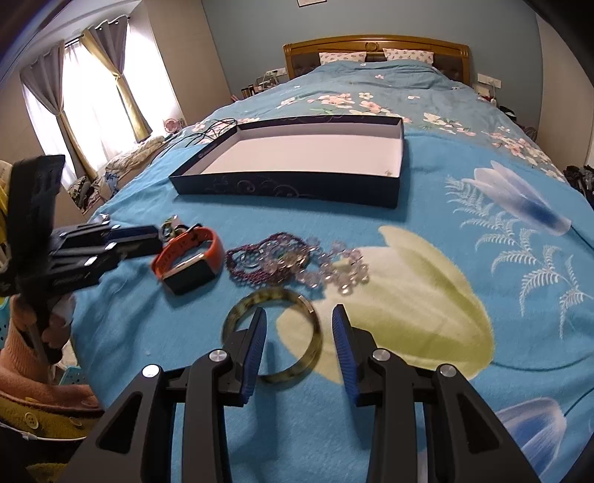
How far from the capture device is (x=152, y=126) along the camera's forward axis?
6.170ft

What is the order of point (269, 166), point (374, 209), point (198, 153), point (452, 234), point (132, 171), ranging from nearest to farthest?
point (452, 234) → point (374, 209) → point (269, 166) → point (198, 153) → point (132, 171)

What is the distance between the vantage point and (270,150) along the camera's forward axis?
12.51 inches

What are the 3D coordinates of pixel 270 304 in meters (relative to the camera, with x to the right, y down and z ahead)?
(-0.019, 0.032, 0.150)

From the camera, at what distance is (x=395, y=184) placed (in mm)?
167

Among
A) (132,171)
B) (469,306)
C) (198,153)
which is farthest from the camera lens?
(132,171)

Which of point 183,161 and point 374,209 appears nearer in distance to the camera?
point 374,209

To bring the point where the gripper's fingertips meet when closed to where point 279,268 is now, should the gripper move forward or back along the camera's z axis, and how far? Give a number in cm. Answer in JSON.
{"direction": "forward", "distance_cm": 3.2}

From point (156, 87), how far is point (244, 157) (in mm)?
2607

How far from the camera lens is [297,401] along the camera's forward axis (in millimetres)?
106

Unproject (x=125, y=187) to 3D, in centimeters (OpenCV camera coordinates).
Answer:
(-41.3, -16.7, 41.2)

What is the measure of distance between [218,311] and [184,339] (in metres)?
0.034

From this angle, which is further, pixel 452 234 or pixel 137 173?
pixel 137 173

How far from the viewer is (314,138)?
31.8 cm

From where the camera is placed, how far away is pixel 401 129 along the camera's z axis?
251 millimetres

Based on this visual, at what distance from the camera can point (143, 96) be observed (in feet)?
5.176

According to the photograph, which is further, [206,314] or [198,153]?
[198,153]

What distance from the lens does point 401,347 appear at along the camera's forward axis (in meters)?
0.112

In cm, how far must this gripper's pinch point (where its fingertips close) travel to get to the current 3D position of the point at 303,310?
1.4

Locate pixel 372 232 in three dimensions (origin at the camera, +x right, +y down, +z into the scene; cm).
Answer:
(5.9, -2.0, 17.4)

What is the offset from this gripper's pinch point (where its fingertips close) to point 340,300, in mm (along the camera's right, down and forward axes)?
(26, -9, 12)

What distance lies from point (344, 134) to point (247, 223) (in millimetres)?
220

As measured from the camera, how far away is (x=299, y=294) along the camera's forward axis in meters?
0.147

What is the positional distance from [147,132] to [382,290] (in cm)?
277.0

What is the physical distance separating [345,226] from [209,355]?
145 millimetres

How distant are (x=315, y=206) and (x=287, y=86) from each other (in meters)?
1.594

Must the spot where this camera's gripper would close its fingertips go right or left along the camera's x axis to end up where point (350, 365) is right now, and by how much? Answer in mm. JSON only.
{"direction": "right", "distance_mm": 18}
